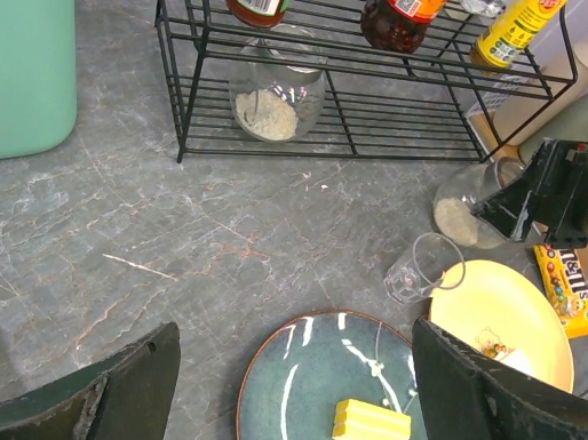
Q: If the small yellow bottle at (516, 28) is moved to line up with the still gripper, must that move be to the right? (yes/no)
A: No
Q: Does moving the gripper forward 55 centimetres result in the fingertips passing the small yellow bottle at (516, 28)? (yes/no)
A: Yes
